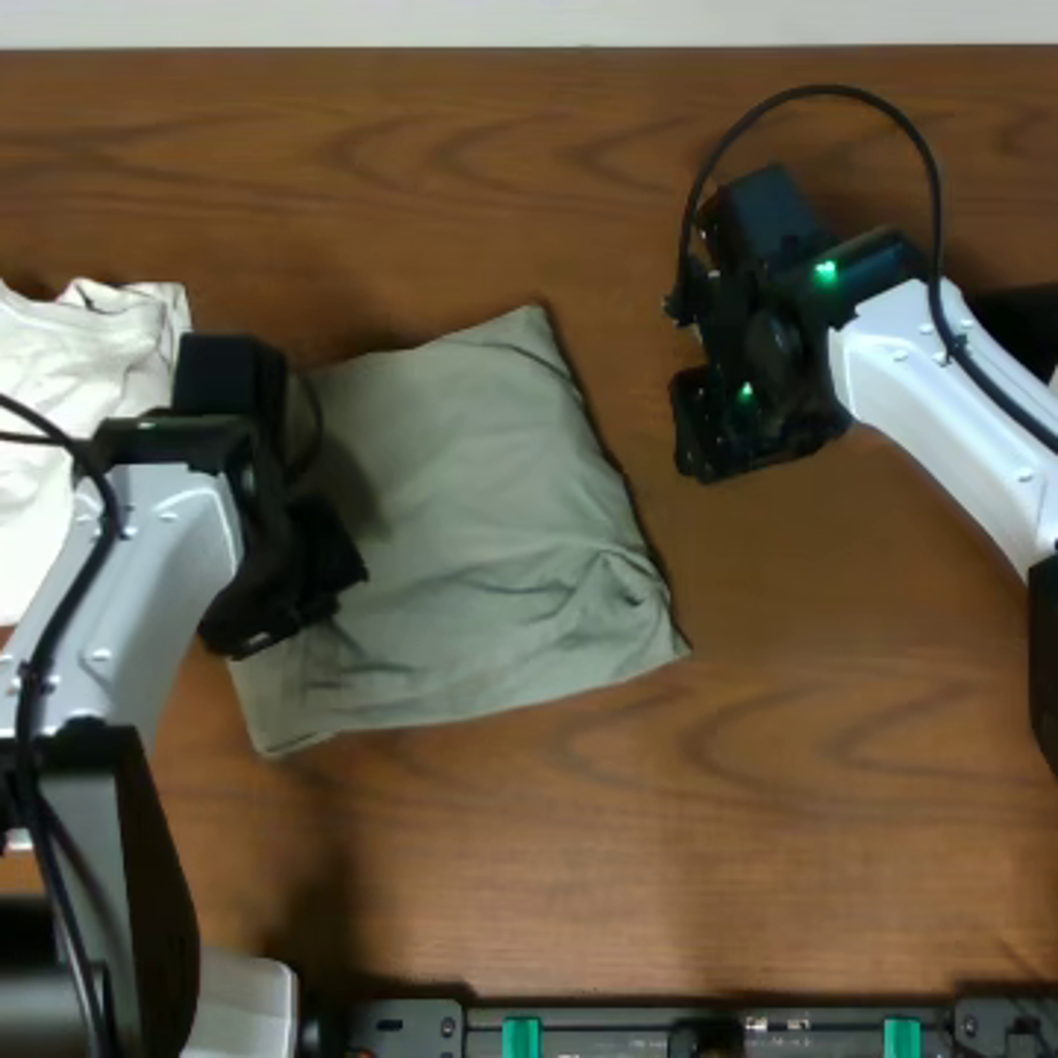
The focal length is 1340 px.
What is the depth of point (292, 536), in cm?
74.2
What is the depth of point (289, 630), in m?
0.798
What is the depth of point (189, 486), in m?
0.585
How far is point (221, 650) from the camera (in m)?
0.778
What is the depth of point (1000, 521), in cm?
56.0
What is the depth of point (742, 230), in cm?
72.2
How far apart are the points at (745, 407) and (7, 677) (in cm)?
43.9
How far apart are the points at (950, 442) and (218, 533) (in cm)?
32.3
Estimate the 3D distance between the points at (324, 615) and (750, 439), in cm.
27.7
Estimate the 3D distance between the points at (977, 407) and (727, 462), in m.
0.251
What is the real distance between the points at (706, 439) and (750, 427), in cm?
2.8
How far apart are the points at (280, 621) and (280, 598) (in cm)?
2.7
